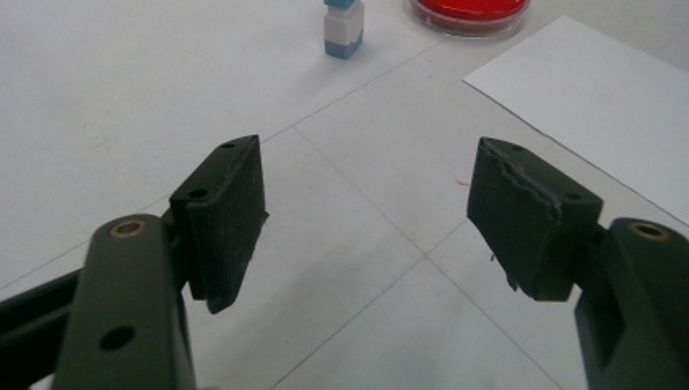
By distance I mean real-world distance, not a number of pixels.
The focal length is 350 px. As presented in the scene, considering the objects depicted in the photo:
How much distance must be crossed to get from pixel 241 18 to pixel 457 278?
21.1 cm

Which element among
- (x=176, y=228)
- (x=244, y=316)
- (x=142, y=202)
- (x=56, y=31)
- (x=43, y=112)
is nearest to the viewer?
(x=176, y=228)

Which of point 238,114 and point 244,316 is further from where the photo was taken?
point 238,114

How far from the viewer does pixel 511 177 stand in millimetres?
87

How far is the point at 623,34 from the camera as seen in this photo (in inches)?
8.73

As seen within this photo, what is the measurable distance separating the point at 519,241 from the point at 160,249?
0.261 feet

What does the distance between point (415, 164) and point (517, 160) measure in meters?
0.07

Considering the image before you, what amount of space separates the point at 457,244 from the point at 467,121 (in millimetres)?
71

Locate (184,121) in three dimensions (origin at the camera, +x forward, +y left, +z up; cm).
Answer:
(17.9, 8.1, 3.7)

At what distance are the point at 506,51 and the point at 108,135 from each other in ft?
0.74

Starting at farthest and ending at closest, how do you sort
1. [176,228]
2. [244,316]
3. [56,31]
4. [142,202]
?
[56,31] > [142,202] > [244,316] > [176,228]

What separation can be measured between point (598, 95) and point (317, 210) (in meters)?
0.17

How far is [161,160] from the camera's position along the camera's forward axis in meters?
0.16

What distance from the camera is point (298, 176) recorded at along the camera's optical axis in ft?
0.52

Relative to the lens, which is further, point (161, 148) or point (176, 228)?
point (161, 148)

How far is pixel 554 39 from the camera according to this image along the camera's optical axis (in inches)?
8.61

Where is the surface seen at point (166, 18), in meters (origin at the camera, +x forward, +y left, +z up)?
(0.232, 0.117, 0.117)

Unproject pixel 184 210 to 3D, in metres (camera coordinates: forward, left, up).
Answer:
(0.074, 0.033, -0.003)

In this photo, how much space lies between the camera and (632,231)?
0.07 metres

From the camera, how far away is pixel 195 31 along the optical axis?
0.22 meters

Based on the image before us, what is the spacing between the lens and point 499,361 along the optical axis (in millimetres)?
117

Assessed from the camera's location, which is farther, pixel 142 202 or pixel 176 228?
pixel 142 202

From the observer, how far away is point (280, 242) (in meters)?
0.14
